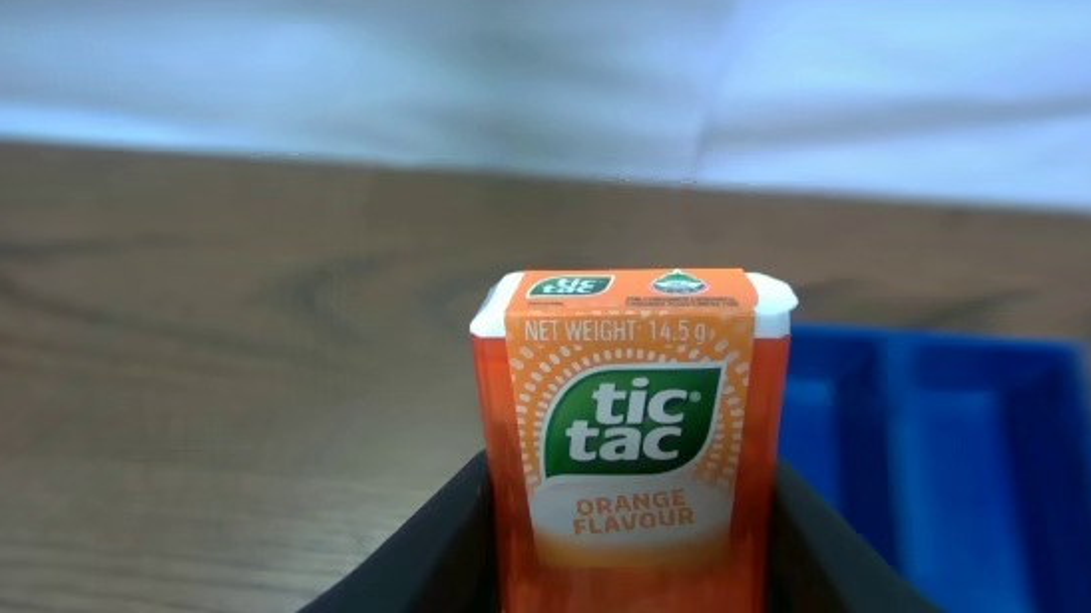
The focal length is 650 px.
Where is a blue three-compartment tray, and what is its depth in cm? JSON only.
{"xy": [940, 434], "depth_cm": 38.8}
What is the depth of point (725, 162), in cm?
42.9
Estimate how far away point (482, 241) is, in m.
0.435
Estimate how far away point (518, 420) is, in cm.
7.5
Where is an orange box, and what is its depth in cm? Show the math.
Location: (630, 357)
Opposite edges: (486, 440), (775, 440)
Span in the image = 775 - 486 = 289 px
Actual span ≈ 3.4 cm
Depth = focal length * actual span / span in the image = 650 * 3.4 / 289 = 7.6 cm
